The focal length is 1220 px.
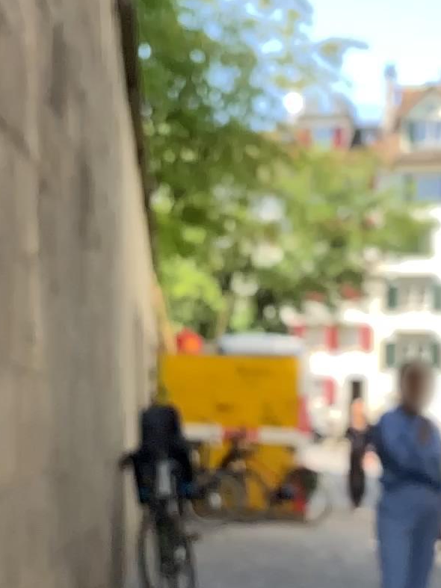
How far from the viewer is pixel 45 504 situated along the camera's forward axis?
4.12 metres

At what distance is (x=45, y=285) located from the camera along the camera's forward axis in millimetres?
4335

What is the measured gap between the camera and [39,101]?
4.26m

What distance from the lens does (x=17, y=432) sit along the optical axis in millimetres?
3636
